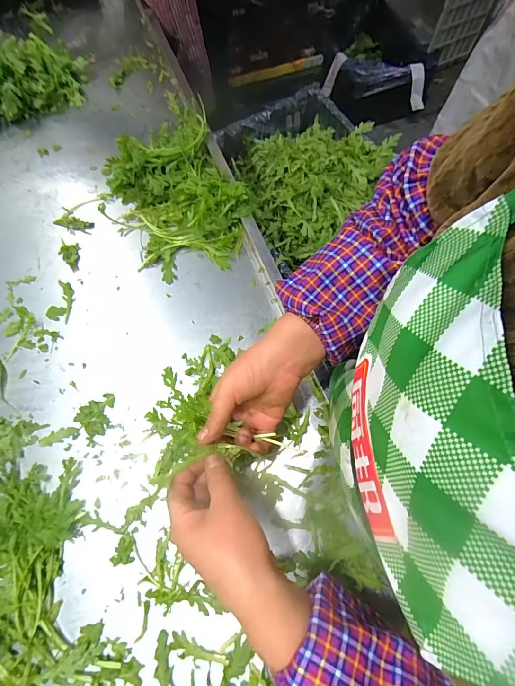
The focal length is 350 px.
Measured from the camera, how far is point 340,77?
1.691 m

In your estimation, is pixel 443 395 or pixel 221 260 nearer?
pixel 443 395

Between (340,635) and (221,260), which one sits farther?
(221,260)

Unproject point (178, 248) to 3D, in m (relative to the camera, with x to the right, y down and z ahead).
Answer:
(-0.126, -0.150, 0.562)

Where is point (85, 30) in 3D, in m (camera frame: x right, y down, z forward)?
(-0.419, -0.762, 0.858)

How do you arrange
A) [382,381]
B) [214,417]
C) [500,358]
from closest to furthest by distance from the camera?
1. [500,358]
2. [382,381]
3. [214,417]

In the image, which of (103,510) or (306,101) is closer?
(103,510)

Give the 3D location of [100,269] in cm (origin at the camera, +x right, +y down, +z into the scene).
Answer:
(-25.1, -11.7, 56.2)

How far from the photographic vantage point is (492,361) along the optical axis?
0.533 feet

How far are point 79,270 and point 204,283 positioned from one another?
0.674 ft

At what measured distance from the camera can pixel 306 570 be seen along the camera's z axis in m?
0.390

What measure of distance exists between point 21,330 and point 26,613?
1.166 feet

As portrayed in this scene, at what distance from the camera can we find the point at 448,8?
1.758 metres

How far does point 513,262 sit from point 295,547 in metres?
0.365

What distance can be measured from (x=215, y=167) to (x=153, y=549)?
0.574 m

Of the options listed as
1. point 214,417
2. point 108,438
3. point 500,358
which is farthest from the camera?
point 108,438

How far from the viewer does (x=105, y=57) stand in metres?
0.759

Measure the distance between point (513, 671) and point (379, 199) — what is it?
329mm

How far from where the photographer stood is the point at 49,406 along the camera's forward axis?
47.7 cm

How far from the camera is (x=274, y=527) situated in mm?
410

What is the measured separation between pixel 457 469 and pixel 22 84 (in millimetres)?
962

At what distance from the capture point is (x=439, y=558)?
7.07 inches

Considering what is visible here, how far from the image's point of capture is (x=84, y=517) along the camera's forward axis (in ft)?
1.389
